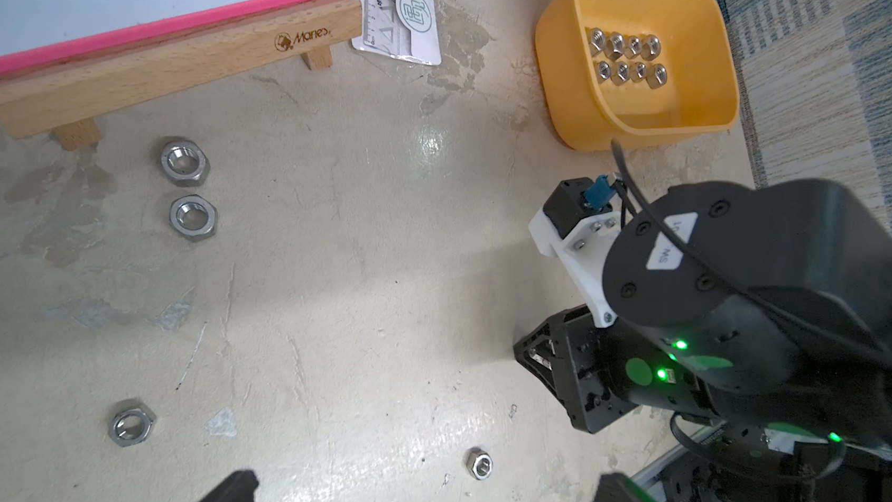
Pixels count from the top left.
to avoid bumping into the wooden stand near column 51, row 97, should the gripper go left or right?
right
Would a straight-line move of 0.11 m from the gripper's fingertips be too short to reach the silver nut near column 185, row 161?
yes
